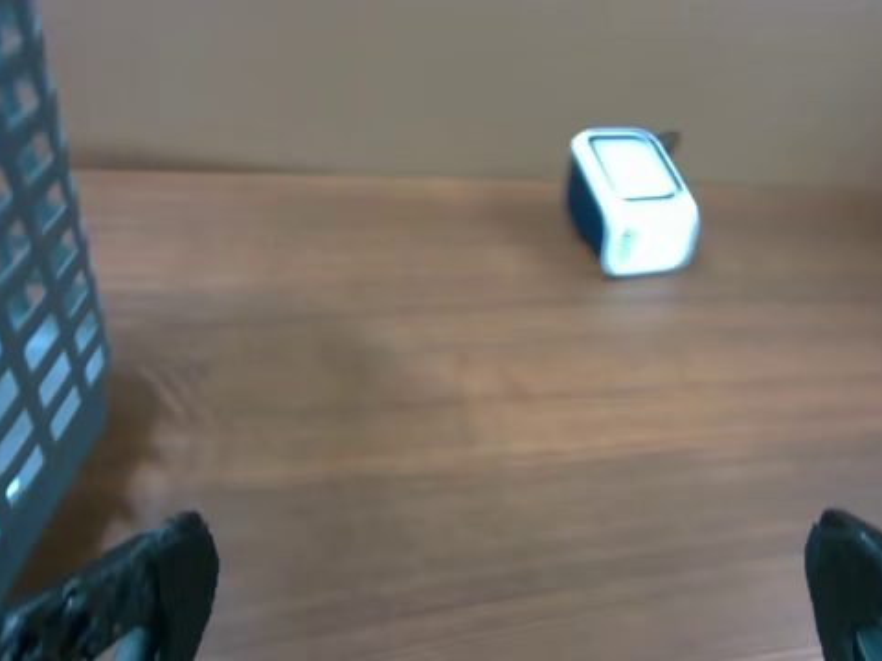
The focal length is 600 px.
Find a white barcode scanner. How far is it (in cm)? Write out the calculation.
Position in the image: (633, 204)
Opposite edges: (570, 207), (689, 192)
Apparent size = √((689 - 570)² + (207 - 192)²) = 120 px
Physical size ≈ 10.7 cm
Depth = focal length · physical size / apparent size = 600 · 10.7 / 120 = 53.5 cm
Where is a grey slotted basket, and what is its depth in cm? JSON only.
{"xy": [17, 349], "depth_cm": 23.8}
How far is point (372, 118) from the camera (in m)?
0.594
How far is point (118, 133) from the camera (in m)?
0.556
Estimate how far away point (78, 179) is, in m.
0.544
